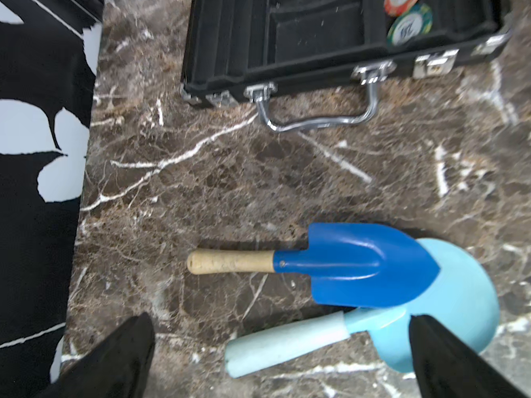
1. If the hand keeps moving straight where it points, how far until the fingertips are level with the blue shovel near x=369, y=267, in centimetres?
Something like 8.6 centimetres.
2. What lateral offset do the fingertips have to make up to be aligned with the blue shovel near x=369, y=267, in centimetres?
Maybe 6.7 centimetres right.
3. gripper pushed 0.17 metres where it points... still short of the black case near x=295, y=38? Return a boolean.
true
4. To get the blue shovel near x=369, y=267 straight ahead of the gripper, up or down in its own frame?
Go down.
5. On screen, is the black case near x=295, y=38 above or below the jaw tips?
The black case near x=295, y=38 appears above the jaw tips in the camera image.
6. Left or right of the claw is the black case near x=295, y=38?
Pretty sure it's right.
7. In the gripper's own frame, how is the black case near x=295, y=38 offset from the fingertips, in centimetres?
Move 1.7 centimetres right, 8.2 centimetres up and 25.4 centimetres forward.
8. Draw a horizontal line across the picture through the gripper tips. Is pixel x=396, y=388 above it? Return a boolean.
False.
